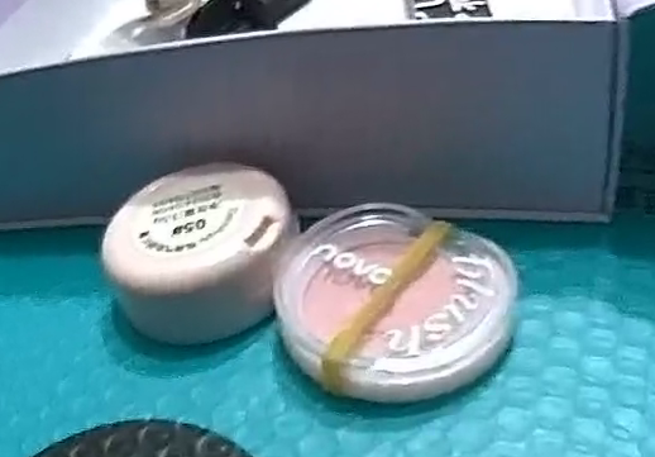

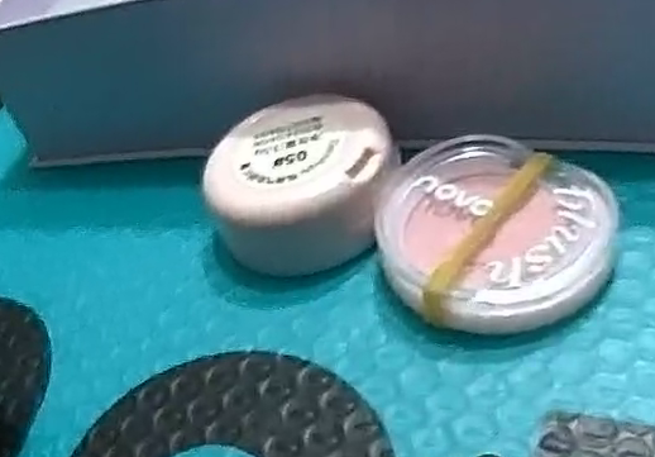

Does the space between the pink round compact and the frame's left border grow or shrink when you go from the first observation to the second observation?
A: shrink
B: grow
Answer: B: grow
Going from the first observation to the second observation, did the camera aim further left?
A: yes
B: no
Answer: A: yes
